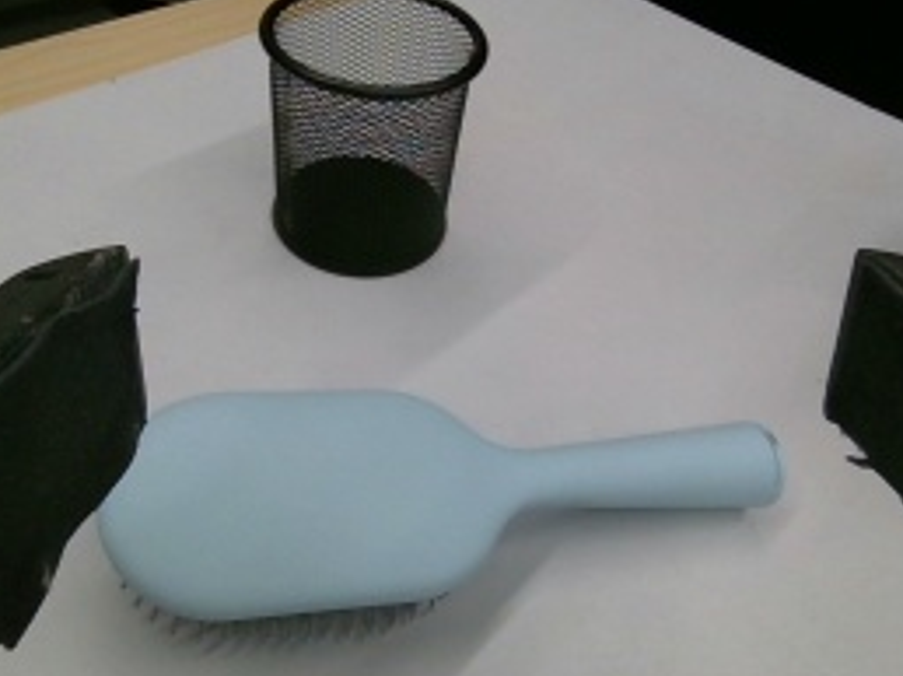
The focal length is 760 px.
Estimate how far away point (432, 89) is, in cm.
27.7
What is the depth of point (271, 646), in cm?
22.6
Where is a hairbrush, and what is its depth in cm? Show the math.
Pixel: (397, 481)
Edges: (438, 408), (443, 594)
Apparent span = √((443 - 438)² + (594 - 408)²) = 186 px
Real span ≈ 5.8 cm
Distance from the camera = focal length · real span / apparent span = 760 · 5.8 / 186 = 23.7 cm
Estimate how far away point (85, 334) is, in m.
0.083
